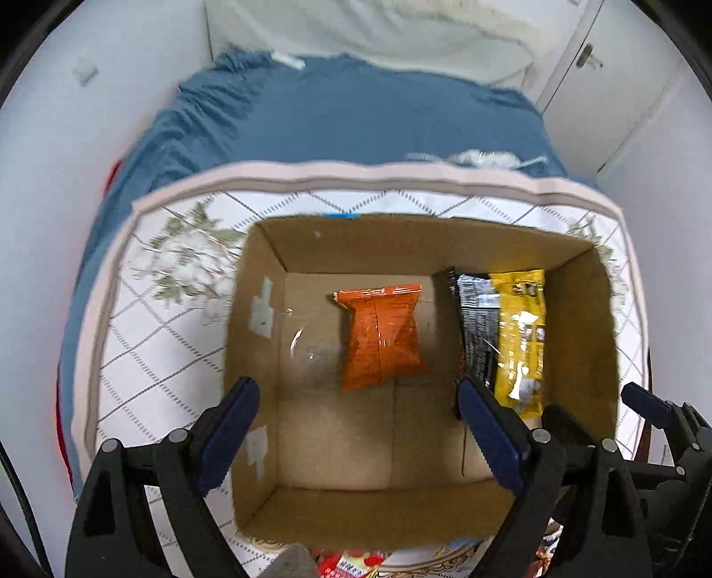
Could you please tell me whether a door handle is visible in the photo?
Yes, there is a door handle at the top right.

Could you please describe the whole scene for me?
An open cardboard box sits on a white cloth with a floral and diamond-line pattern, holding an orange packet, a black packet and a yellow packet. Dark gripper fingers with blue pads reach in from the bottom of the view. Behind the box are a blue sheet, pale walls and a white door.

The surface at (193, 141) from the surface at (235, 125), distance?
About 13.2 cm, straight-line.

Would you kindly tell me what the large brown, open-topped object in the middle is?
A cardboard box

If I'm looking through this camera, how far away is the mat at (155, 347)?
That's 23.9 cm.

depth check: the surface at (372, 221) vs the black packet at (478, 320), which is farther
The black packet at (478, 320), by depth.

